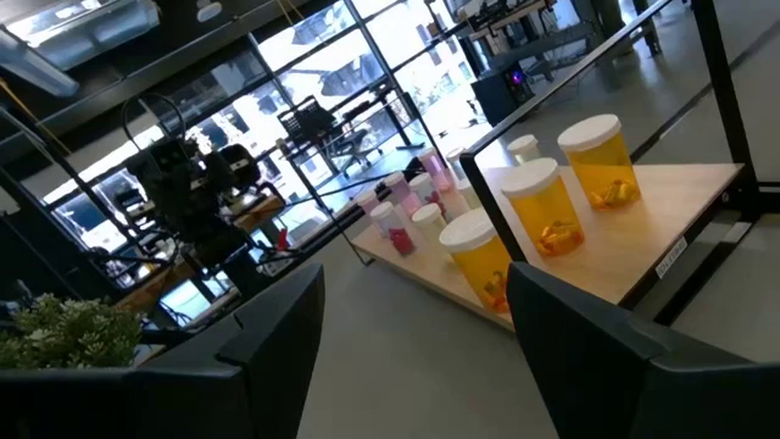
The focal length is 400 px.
**Question:** In the gripper's own frame, what is the left/right and up/down move toward the white cap at [589, 133]? Answer in inches. Reply in plain English.
**Answer:** Just 5.5 inches to the right and 0.5 inches up.

**Question:** i need the depth for the white cap at [589, 133]
Answer in inches. Reply in plain English.
**Answer:** That's 11.7 inches.

